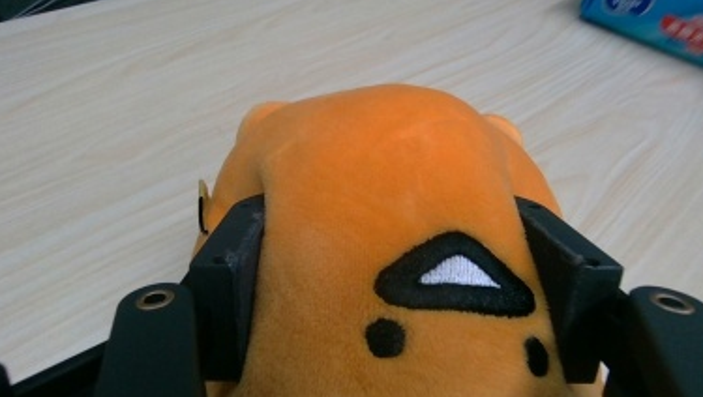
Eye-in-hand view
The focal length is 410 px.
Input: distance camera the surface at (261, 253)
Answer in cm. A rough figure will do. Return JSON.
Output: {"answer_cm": 8}
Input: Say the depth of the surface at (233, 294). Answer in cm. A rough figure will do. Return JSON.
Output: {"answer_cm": 7}
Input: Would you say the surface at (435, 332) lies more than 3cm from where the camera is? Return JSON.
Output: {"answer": true}
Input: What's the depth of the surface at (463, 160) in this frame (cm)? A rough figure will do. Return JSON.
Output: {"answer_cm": 9}
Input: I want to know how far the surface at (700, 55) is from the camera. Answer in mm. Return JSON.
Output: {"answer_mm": 330}
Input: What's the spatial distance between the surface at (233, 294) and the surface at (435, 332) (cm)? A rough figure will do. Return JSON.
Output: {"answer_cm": 4}
